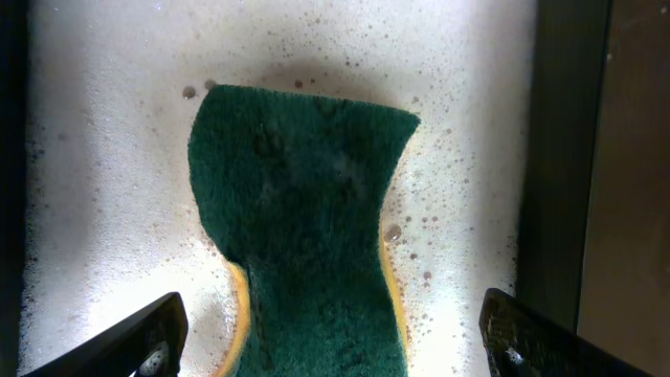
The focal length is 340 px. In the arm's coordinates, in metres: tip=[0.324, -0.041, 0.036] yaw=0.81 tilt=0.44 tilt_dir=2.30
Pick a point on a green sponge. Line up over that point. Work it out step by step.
Green sponge: pixel (305, 211)
Going straight down, the gripper lands at: (332, 300)
Error right in the image ≈ -0.009 m
Error up in the image ≈ 0.026 m
Image right, in the arm's axes = (cos(yaw), sin(yaw)) = (cos(0.81), sin(0.81)) = (0.689, 0.724)
Image up, in the arm's axes = (-sin(yaw), cos(yaw)) = (-0.724, 0.689)
Move = error right × image right + error up × image up = -0.009 × (0.689, 0.724) + 0.026 × (-0.724, 0.689) = (-0.025, 0.011) m
Target = tip + move = (0.324, -0.041) + (-0.025, 0.011) = (0.299, -0.030) m
Distance to move = √((-0.025)² + 0.011²) = 0.027 m
Already lined up (within 0.02 m)? 0.027 ≥ 0.02, so no
